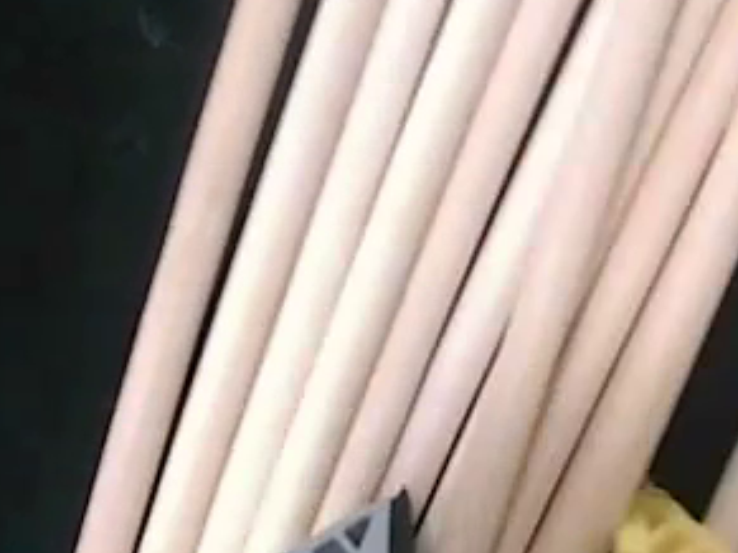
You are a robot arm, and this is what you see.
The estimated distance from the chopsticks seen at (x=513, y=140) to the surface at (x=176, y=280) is 3.8 cm.
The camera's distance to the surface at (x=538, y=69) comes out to 11.2 cm.
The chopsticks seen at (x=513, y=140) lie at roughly 11.4 cm from the camera.
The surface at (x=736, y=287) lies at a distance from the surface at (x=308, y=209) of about 4.4 cm.
